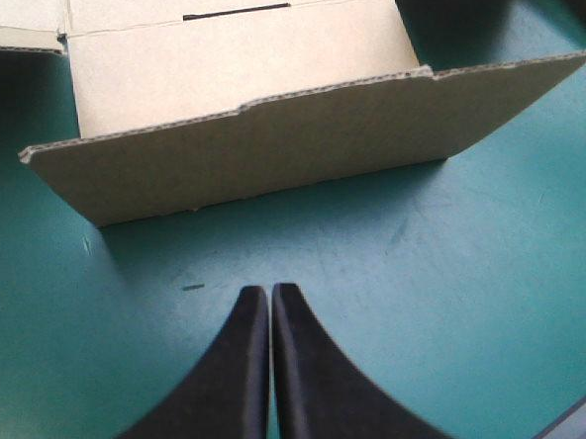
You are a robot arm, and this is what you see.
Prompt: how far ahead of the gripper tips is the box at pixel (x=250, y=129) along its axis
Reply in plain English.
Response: Measured along the approach axis, the fingertips are short of the box at pixel (x=250, y=129) by 5.5 cm.

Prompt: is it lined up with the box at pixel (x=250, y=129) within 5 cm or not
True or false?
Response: true

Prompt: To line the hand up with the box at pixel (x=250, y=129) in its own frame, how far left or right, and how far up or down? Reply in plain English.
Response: In the end effector's frame, pointing the fingers straight at the box at pixel (x=250, y=129) calls for a shift of 0.6 cm left and 3.5 cm up.

